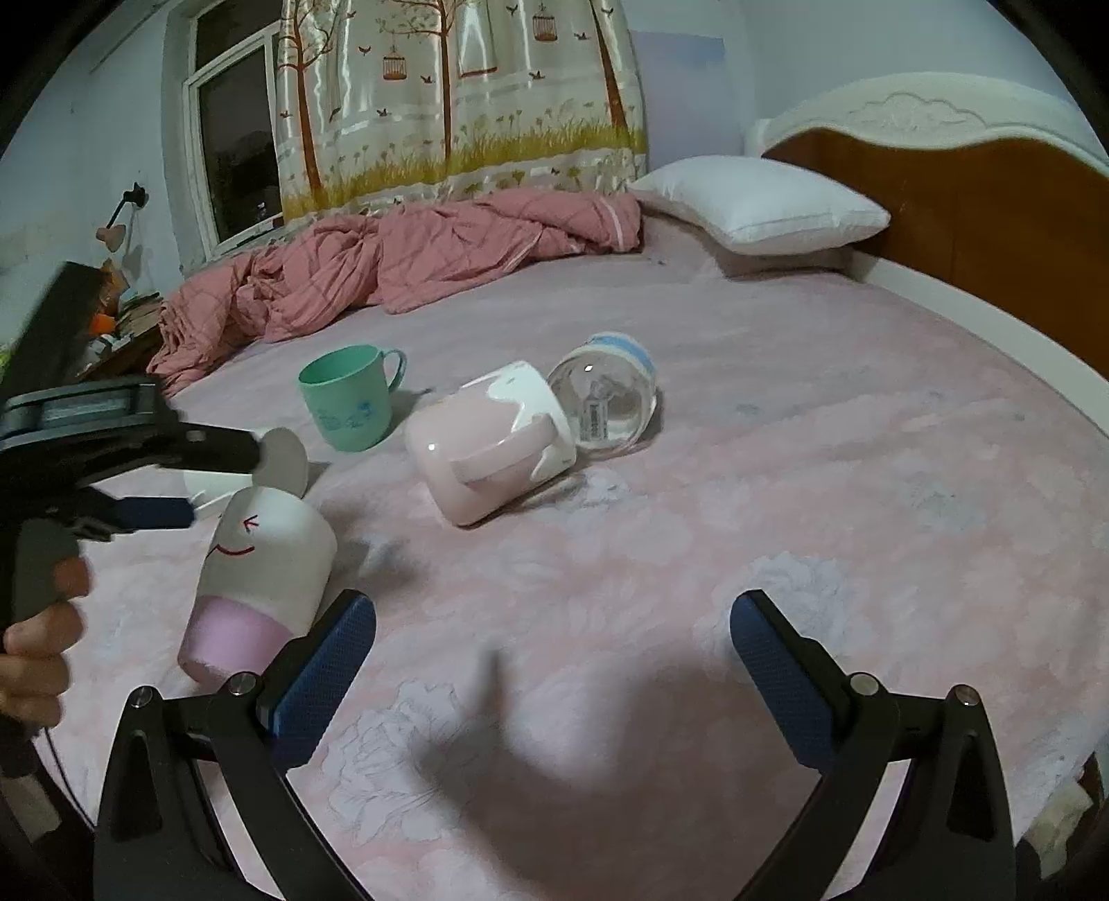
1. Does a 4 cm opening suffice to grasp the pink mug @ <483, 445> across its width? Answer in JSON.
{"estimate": false}
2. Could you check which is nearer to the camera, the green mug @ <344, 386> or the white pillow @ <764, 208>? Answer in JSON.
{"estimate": "green mug"}
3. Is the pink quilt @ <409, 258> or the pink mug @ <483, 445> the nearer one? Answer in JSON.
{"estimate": "pink mug"}
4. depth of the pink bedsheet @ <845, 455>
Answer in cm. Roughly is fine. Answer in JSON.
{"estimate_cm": 26}
